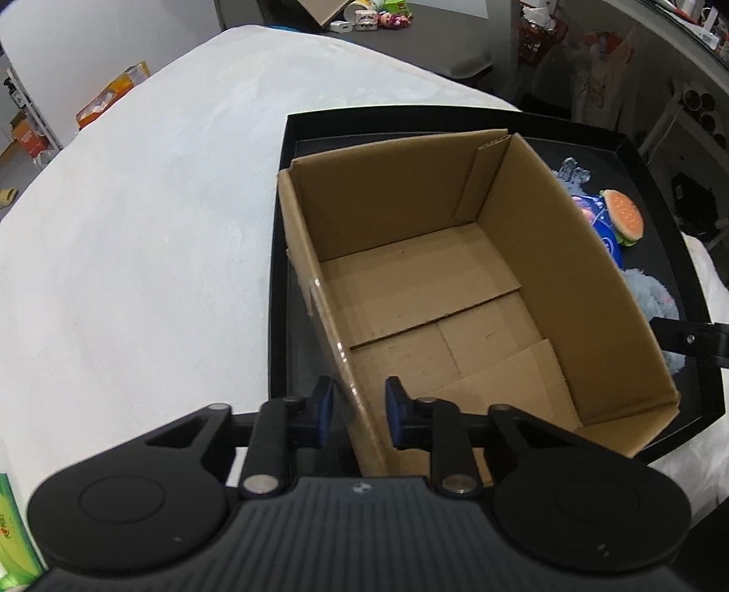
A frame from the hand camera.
<question>Report the depth value at point (x=599, y=221).</question>
<answer>239 mm.</answer>
<question>I want to know how far point (x=529, y=472) is from the camera.</question>
<answer>59 mm.</answer>
<question>Which one is closer to the lens, point (x=89, y=174) or point (x=457, y=176), in this image?</question>
<answer>Point (x=457, y=176).</answer>
